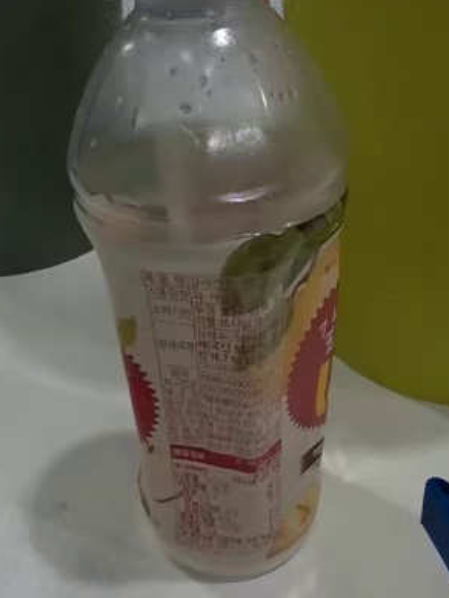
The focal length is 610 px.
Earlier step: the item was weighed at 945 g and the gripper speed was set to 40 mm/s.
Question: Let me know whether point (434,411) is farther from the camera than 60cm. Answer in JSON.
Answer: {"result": false}

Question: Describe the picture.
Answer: A clear, labelled plastic bottle stands on a white surface, with a dark grey object and a yellow-green one behind it and a bit of something blue at the right edge.

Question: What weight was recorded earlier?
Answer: The recorded weight was 945 g.

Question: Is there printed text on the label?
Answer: Yes, small printed text.

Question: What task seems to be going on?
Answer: Possibly handling or sorting a bottle

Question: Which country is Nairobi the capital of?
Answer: Nairobi is the capital of Kenya.

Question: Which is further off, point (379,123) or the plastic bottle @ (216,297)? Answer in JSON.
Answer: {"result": "point (379,123)"}

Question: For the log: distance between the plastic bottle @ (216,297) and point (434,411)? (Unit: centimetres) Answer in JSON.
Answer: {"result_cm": 17.7}

